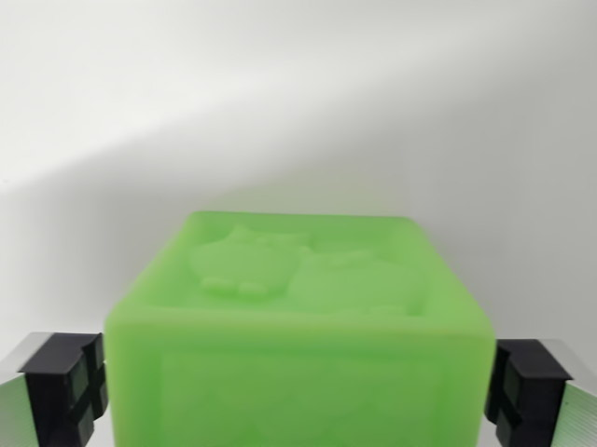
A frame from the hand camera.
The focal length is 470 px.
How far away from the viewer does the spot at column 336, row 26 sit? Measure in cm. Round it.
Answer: The spot at column 336, row 26 sits about 10cm away.
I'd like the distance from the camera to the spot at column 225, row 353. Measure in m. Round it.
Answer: Estimated at 0.07m.
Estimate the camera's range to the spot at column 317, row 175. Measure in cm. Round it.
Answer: 11cm.
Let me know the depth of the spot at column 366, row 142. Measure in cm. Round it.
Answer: The depth is 11cm.
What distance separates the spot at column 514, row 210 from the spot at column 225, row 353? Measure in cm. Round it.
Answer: It comes to 8cm.
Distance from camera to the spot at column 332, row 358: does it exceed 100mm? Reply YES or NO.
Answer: NO.
